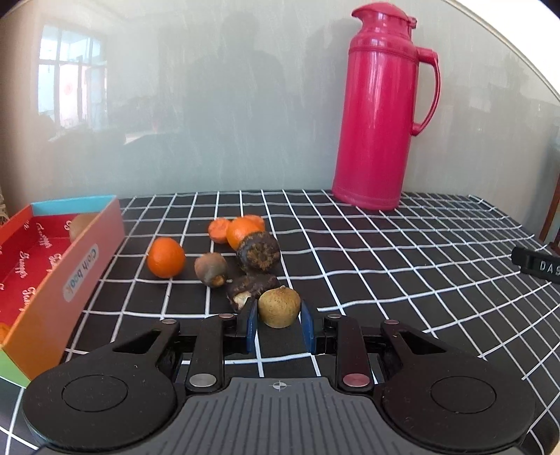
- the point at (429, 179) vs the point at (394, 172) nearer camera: The point at (394, 172)
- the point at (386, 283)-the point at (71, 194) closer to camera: The point at (386, 283)
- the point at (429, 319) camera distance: 21 cm
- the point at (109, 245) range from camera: 25 cm
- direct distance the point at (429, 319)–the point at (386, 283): 6 cm
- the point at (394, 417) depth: 4 cm
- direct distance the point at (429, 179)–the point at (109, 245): 68 cm
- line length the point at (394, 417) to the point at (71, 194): 63 cm
